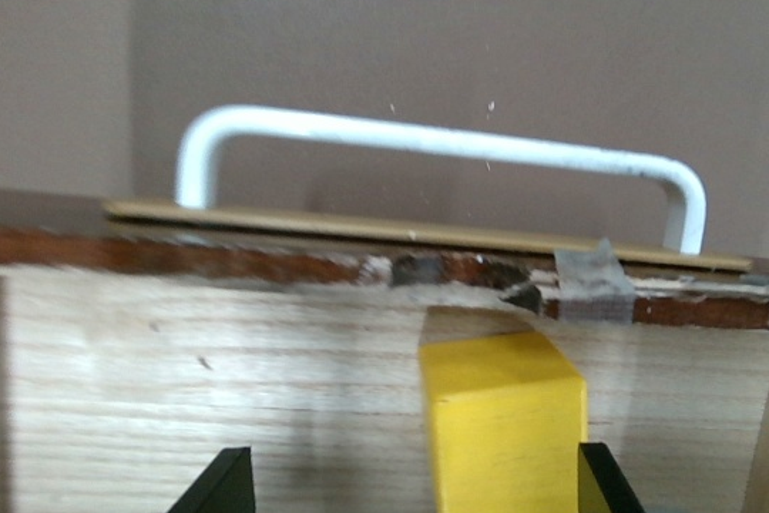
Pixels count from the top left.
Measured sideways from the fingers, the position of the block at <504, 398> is 26mm to the right.
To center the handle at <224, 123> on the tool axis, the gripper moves 55mm to the left and 97mm up.
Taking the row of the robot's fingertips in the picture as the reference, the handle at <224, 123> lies above it.
